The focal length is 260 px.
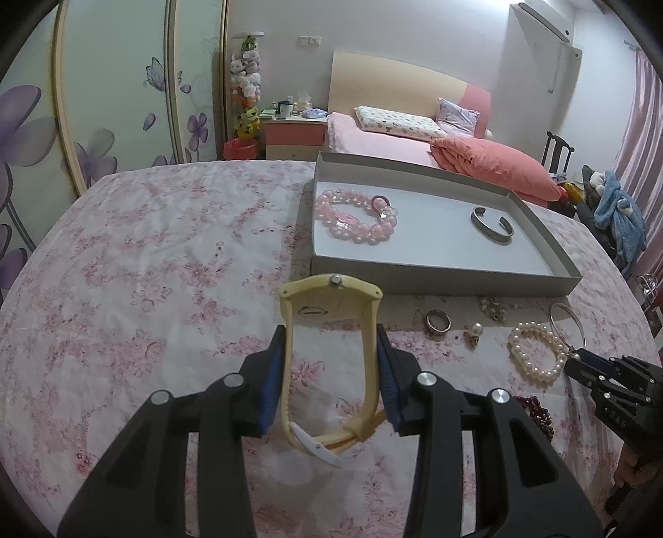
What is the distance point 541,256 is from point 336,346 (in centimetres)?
31.6

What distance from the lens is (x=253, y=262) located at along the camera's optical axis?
0.673 feet

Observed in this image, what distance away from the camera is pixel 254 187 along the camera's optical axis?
29.6cm

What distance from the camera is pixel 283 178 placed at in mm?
315

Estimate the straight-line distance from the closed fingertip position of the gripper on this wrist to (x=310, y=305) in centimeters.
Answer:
2.4

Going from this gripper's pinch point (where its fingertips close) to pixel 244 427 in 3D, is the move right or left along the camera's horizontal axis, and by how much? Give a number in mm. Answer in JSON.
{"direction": "left", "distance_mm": 24}

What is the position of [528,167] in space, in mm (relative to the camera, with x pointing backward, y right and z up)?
(-959, 1039, 542)

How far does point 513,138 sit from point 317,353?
294.2 cm

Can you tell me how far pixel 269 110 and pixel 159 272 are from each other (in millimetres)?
1938

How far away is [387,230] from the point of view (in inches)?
9.62

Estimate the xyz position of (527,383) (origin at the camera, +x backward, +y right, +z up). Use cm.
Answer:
(-14.4, 15.8, -9.1)

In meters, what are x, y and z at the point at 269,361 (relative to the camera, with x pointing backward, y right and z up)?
(-0.084, -0.022, -0.032)

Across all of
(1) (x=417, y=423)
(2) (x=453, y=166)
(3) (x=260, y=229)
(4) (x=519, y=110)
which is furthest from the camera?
(4) (x=519, y=110)

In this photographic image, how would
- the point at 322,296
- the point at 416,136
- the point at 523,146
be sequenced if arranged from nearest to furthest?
the point at 322,296
the point at 416,136
the point at 523,146

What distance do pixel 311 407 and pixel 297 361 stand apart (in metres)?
0.031

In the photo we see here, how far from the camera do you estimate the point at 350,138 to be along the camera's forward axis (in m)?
1.364

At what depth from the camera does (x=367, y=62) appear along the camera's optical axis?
1.472 meters

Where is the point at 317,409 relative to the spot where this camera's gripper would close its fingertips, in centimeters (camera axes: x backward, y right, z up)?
(0.0, -0.7, -4.5)

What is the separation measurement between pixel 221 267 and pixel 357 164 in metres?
0.220

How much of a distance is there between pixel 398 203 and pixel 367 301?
0.216 metres

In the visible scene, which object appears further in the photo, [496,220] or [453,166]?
[453,166]

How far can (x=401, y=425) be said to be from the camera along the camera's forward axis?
0.202 feet

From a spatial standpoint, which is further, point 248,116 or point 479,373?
point 248,116

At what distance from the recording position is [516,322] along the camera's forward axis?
0.187 metres

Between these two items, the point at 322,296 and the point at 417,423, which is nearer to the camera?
the point at 417,423

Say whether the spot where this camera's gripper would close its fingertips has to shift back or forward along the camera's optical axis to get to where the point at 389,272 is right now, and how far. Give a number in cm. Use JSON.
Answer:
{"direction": "forward", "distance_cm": 4.5}

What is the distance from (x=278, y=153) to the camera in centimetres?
174.2
